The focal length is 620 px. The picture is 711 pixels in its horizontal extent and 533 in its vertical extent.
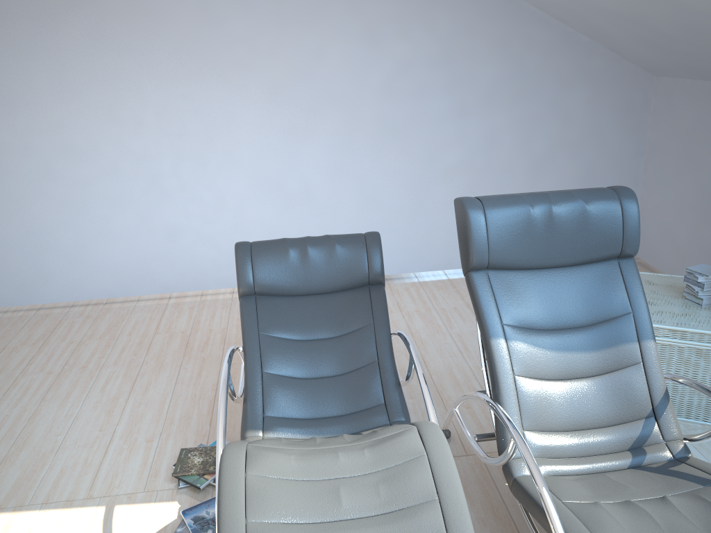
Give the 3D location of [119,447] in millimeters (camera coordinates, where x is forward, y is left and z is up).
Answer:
(3096, 1185, -913)

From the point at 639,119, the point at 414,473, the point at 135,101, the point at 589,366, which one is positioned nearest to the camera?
the point at 414,473

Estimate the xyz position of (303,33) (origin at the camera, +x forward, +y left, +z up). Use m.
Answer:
(4.35, 0.37, 1.65)

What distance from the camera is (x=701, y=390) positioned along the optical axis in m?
2.21

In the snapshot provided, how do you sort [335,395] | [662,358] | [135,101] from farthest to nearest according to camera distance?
[135,101] > [662,358] > [335,395]

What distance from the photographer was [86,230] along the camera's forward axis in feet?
15.2

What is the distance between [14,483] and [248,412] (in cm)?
125

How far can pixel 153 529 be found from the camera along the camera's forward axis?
2.57 meters

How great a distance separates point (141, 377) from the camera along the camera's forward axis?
3747 mm

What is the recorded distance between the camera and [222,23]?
4267 mm

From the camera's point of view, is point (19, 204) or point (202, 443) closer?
point (202, 443)

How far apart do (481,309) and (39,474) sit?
2.22m

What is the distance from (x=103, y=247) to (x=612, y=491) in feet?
13.0

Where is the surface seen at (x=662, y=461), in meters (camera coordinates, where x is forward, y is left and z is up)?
(2.25, -1.12, -0.71)

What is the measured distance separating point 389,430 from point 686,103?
12.1 ft

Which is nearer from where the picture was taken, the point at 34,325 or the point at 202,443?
the point at 202,443

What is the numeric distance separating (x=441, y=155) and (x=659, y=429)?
9.52 ft

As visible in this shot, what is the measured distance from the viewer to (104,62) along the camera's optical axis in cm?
426

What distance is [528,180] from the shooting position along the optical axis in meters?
4.93

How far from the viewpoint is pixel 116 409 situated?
3423 millimetres

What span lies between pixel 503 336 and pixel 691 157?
2921 millimetres

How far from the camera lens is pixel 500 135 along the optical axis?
4773 millimetres
